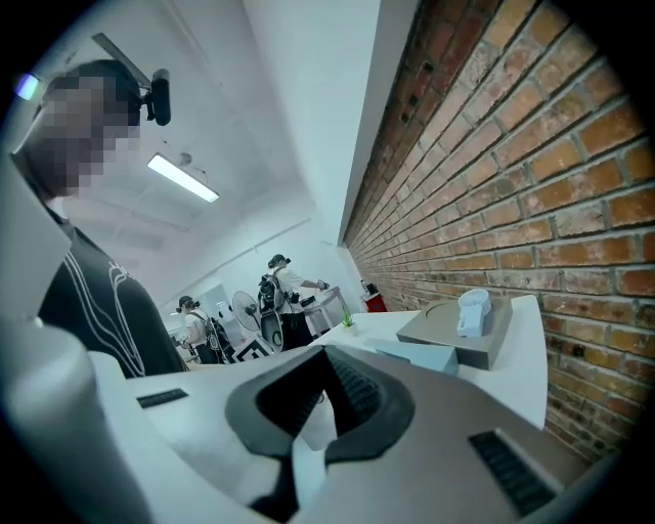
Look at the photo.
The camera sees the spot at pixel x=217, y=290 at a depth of 2.9 m.
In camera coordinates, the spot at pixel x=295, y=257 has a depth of 2.8 m.
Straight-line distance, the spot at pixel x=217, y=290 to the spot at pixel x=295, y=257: 1.9 m.
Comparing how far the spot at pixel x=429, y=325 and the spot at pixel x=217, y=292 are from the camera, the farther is the spot at pixel x=217, y=292.
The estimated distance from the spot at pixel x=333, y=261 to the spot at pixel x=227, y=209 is 2.5 m.
